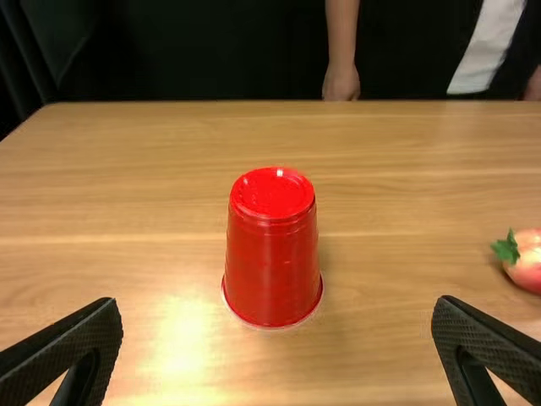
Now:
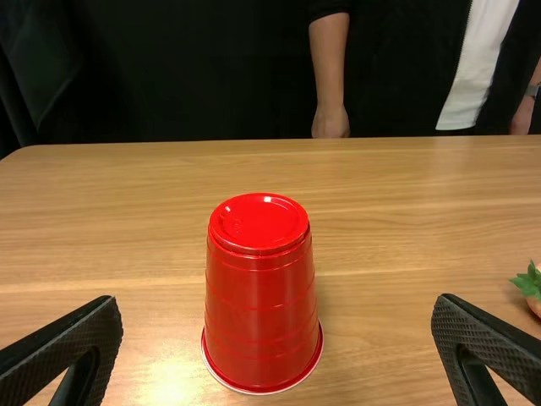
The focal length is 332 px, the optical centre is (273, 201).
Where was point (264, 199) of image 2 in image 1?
[276, 173]
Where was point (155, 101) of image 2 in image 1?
[169, 60]
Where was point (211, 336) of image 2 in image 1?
[230, 283]
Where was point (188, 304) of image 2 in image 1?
[209, 256]
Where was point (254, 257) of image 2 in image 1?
[268, 224]
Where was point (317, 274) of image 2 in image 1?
[321, 235]
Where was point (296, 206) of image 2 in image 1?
[304, 180]
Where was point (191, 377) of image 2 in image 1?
[214, 315]
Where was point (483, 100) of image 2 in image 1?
[500, 62]
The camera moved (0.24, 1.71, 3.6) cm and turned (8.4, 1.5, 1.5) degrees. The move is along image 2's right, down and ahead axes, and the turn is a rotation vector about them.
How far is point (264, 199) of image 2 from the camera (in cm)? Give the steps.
Match in image 1: (276, 173)
Lens distortion: small
Corrected for the turn = (276, 173) rotated by (-8.4, -1.5, -1.5) degrees = (267, 222)
Shift in y = 222 - 199 = 23 px
Pixels from centre = 222 - 201 = 21 px
Depth = (focal length * move down - pixels from centre * move ahead) / shift = (332 * 1.71 - 21 * 3.6) / 23 = (567.72 - 75.6) / 23 = 492.12 / 23 = 21.4 cm
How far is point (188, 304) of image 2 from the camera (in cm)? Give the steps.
Match in image 1: (209, 256)
Lens distortion: small
Corrected for the turn = (209, 256) rotated by (-8.4, -1.5, -1.5) degrees = (200, 310)
Shift in x = 200 - 188 = 12 px
Pixels from centre = 200 - 273 = -73 px
Depth = (focal length * move right - pixels from centre * move ahead) / shift = (332 * 0.24 - (-73) * 3.6) / 12 = (79.68 - (-262.8)) / 12 = 342.48 / 12 = 28.5 cm
